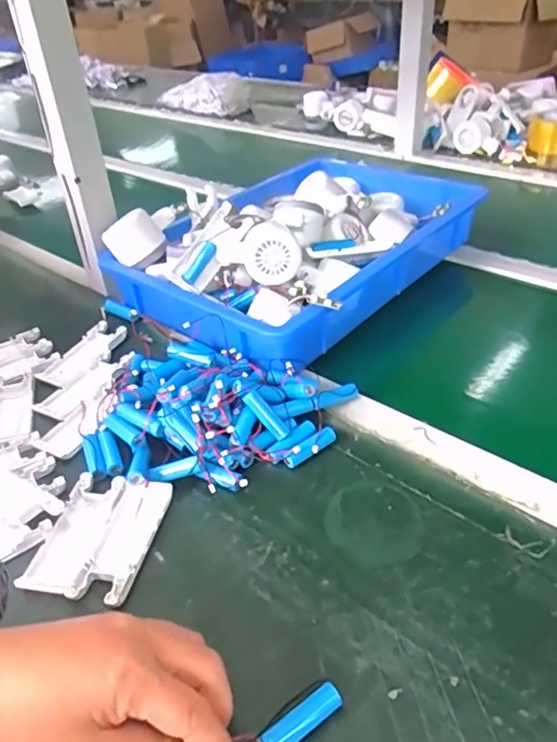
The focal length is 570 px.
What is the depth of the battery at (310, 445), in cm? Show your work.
Edge pixels: (284, 464), (334, 431)
Physical span: about 5.1 cm
Apparent span = sqrt((334 - 284)^2 + (464 - 431)^2) = 60 px
Depth = focal length * physical span / apparent span = 570 * 5.1 / 60 = 48.5 cm
